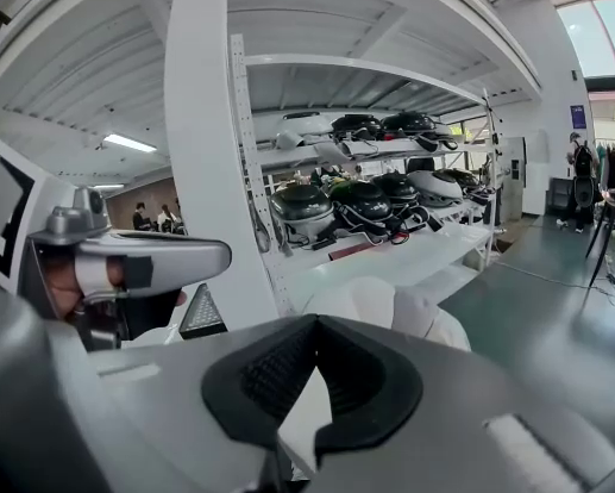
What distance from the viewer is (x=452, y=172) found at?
1.082 meters

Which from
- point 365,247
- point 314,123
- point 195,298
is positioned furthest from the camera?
point 365,247

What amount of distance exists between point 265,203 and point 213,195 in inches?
7.88

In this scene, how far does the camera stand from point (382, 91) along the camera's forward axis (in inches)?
34.29

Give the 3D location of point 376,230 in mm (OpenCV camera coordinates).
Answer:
(314, -70, 780)

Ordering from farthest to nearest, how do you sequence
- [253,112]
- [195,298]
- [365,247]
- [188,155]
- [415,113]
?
[365,247] → [195,298] → [253,112] → [415,113] → [188,155]

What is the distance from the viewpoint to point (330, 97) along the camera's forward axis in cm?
95.4

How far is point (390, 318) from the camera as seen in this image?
774 millimetres

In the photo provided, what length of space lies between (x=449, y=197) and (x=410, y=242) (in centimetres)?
63.5

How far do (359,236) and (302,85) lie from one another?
0.872m

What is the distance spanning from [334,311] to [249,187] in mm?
605

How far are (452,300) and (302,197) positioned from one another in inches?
53.98

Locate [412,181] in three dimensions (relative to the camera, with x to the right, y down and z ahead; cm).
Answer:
(69.0, -42.0, 102.5)

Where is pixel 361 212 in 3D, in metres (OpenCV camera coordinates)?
(0.252, -0.158, 0.809)

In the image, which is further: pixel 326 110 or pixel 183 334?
pixel 326 110

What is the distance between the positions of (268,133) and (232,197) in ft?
2.547

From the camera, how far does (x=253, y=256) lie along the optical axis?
24.51 inches

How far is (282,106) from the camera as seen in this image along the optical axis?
98.3 centimetres

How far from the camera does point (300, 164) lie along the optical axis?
3.864ft

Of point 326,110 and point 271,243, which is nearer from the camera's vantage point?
point 271,243

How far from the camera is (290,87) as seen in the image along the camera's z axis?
0.768 meters

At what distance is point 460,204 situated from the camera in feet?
3.190

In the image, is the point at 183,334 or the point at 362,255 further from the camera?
the point at 362,255
